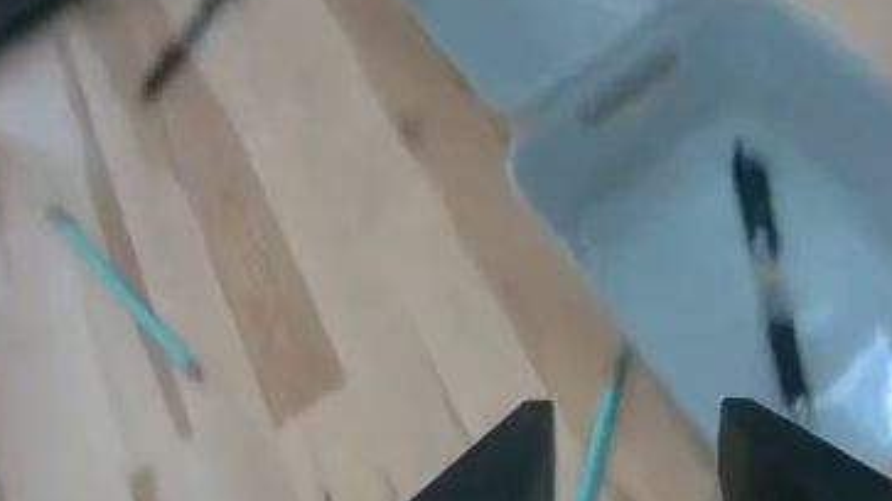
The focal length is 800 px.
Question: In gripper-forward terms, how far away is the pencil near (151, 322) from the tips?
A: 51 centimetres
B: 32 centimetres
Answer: B: 32 centimetres

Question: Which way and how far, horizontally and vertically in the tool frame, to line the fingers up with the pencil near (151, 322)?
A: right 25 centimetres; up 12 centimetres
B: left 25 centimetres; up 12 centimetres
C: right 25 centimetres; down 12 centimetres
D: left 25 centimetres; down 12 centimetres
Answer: D: left 25 centimetres; down 12 centimetres

